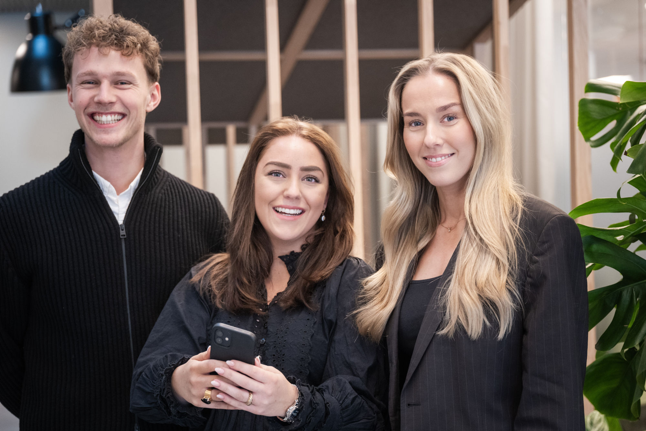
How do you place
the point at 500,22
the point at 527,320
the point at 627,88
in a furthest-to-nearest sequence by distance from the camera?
the point at 500,22 > the point at 627,88 > the point at 527,320

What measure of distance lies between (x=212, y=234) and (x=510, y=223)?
1.03 meters

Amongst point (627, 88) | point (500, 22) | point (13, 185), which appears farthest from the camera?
point (13, 185)

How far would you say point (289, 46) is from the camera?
3180 mm

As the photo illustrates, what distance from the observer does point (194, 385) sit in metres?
1.38

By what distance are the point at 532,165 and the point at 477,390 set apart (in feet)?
9.49

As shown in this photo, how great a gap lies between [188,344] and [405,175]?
30.4 inches

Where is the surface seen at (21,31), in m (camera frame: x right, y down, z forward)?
(-2.16, -1.32, 4.16)

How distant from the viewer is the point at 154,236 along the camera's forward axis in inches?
72.7

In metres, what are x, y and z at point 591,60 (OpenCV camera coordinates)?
(1.53, -0.88, 3.30)

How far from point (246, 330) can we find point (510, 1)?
210 cm

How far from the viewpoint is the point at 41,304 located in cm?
177

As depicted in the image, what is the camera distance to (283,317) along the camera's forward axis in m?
1.58

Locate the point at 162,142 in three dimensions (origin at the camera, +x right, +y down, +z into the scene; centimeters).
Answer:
(-152, -69, 549)

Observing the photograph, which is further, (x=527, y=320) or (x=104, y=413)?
(x=104, y=413)

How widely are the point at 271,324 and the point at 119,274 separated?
0.54 metres

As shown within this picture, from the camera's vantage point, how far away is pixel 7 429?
315 centimetres

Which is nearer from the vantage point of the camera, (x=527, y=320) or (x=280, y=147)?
(x=527, y=320)

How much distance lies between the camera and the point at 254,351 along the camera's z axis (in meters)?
1.31

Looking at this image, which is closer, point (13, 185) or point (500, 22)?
point (500, 22)

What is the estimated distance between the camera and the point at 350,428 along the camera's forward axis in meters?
1.45

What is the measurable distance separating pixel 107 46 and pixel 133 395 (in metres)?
1.05

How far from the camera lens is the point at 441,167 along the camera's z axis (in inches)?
57.8
